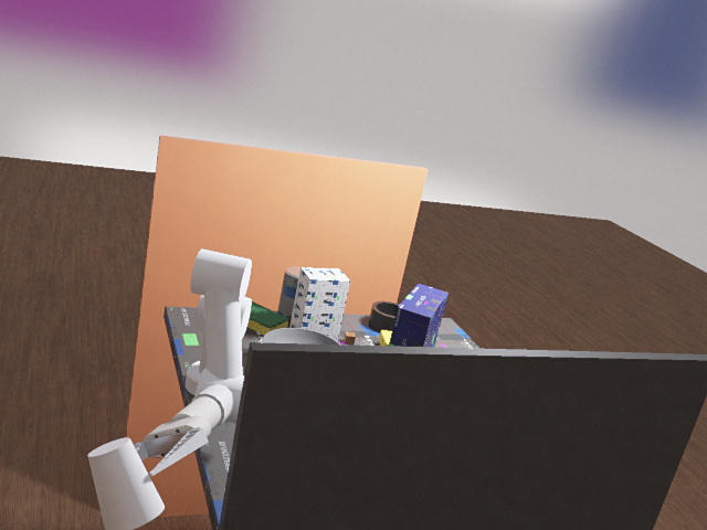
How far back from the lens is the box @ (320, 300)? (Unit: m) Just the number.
1.64
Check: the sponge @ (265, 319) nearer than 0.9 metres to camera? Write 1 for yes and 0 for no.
0
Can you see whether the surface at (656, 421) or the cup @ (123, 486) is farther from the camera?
surface at (656, 421)
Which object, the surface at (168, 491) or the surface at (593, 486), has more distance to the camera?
surface at (168, 491)
